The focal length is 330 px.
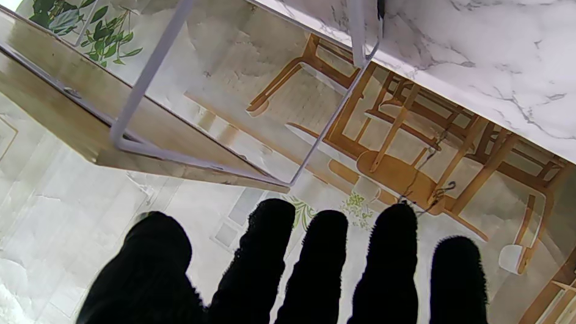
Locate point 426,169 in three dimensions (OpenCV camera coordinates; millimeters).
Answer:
(255, 15, 621)

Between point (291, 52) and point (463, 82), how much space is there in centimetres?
43.5

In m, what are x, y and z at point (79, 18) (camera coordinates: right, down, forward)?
(-0.504, -0.344, 0.824)

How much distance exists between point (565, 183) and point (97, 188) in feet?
3.013

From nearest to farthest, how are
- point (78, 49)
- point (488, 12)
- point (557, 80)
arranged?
point (488, 12), point (557, 80), point (78, 49)

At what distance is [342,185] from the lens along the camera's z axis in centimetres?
63.5

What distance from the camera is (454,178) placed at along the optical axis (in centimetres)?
61.3

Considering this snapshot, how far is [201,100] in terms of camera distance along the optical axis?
0.717 metres

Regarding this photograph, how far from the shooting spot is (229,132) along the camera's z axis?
69.2cm

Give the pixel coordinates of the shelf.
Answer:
(58, 102)

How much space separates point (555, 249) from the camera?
57.3 centimetres

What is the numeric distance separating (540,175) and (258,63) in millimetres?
574

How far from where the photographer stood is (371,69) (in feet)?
2.180

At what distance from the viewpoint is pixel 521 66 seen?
25.7cm

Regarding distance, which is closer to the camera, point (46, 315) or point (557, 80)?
point (557, 80)

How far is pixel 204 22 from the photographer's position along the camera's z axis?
0.753 metres

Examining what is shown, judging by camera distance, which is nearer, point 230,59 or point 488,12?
point 488,12

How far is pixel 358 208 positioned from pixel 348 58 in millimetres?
294
